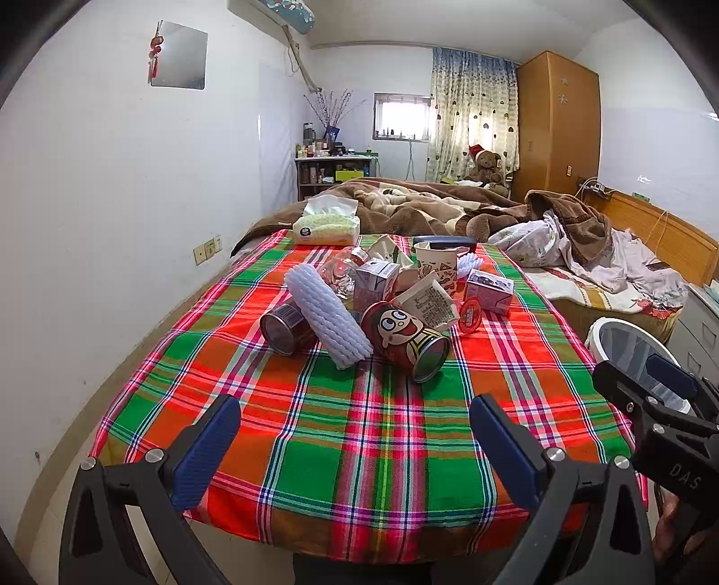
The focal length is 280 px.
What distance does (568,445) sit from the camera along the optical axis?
6.95 inches

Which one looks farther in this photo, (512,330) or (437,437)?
(512,330)

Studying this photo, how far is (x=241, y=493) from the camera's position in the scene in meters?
0.16

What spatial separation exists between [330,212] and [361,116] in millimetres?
2457

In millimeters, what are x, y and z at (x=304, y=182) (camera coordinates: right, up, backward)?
(-497, 1266, -2372)

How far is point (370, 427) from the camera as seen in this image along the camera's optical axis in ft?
0.69

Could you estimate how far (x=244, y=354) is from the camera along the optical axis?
0.936ft

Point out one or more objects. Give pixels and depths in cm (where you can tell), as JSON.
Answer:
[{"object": "dark can", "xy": [285, 326], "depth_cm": 26.5}, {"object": "tissue pack", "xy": [325, 224], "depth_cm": 56.7}, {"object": "white foam roll", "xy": [327, 315], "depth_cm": 26.3}, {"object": "cartoon can", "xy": [404, 339], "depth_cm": 24.6}, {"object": "clear liner", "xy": [629, 346]}, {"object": "plaid cloth", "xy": [369, 432], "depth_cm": 20.8}]

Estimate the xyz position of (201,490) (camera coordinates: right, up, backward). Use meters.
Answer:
(-0.049, -0.055, -0.065)

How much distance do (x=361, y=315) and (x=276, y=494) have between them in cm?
21.0

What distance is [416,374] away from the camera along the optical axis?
241 millimetres

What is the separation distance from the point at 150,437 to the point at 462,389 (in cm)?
29.5

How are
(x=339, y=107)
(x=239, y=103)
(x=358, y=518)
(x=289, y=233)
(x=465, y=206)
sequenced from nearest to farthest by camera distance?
1. (x=358, y=518)
2. (x=289, y=233)
3. (x=465, y=206)
4. (x=239, y=103)
5. (x=339, y=107)

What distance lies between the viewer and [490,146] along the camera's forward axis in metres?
2.16

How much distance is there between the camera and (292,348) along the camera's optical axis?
27.6 centimetres

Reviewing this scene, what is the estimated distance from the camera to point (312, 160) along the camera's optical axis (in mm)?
2222

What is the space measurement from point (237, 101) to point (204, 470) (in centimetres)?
191.3

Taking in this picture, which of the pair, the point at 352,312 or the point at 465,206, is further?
the point at 465,206
